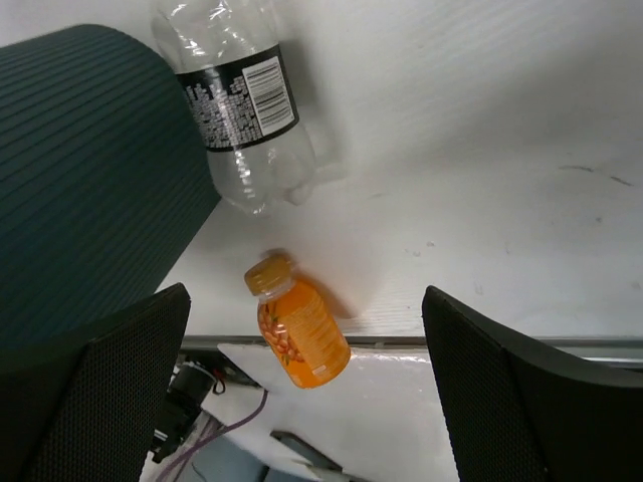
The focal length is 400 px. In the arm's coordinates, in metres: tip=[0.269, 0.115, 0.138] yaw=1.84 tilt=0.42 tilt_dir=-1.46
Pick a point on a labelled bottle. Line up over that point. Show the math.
Labelled bottle: at (219, 45)
Where the gripper would land: (400, 131)
Gap right in the image ≈ -0.080 m
Gap up in the image ≈ 0.052 m
Image right, in the arm's axes = (cos(yaw), sin(yaw)) = (cos(1.84), sin(1.84)) = (-0.266, 0.964)
Image up, in the arm's axes = (-sin(yaw), cos(yaw)) = (-0.964, -0.266)
Move = gap right × image right + gap up × image up = -0.080 × (-0.266, 0.964) + 0.052 × (-0.964, -0.266) = (-0.029, -0.091) m
Target = tip + move = (0.269, 0.115) + (-0.029, -0.091) = (0.240, 0.024) m
Distance to move = √((-0.029)² + (-0.091)²) = 0.096 m
Lined up before the move (within 0.02 m)? 0.096 ≥ 0.02, so no
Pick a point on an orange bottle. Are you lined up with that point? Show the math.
Orange bottle: at (297, 326)
Where the gripper would land: (400, 131)
Gap right in the image ≈ -0.049 m
Gap up in the image ≈ -0.173 m
Image right, in the arm's axes = (cos(yaw), sin(yaw)) = (cos(1.84), sin(1.84)) = (-0.266, 0.964)
Image up, in the arm's axes = (-sin(yaw), cos(yaw)) = (-0.964, -0.266)
Move = gap right × image right + gap up × image up = -0.049 × (-0.266, 0.964) + (-0.173) × (-0.964, -0.266) = (0.180, -0.001) m
Target = tip + move = (0.269, 0.115) + (0.180, -0.001) = (0.449, 0.114) m
Distance to move = √(0.180² + (-0.001)²) = 0.180 m
Lined up (within 0.02 m)? 0.180 ≥ 0.02, so no
